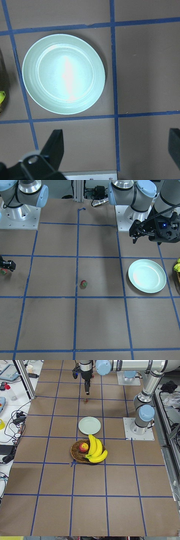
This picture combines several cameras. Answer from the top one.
The mint-green plate seen at (63, 73): lateral and vertical shift needed to align the TCP? (Unit: cm) Roughly is fine. -> 11 centimetres to the left and 2 centimetres up
The mint-green plate seen at (63, 73): how far in front of the fingers, along the direction the hand points? (Unit: cm) Roughly is fine. -> 28 centimetres
